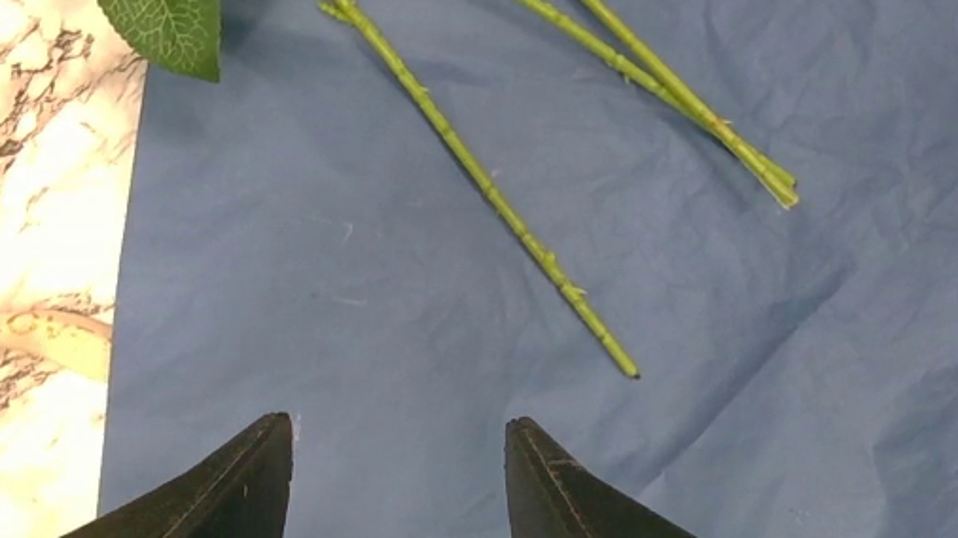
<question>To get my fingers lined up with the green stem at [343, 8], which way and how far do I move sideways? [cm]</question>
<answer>2.3 centimetres left</answer>
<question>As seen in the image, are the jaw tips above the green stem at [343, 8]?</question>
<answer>no</answer>
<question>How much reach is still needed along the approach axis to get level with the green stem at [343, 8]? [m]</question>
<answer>0.178 metres</answer>
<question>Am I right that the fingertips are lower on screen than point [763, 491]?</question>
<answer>no</answer>
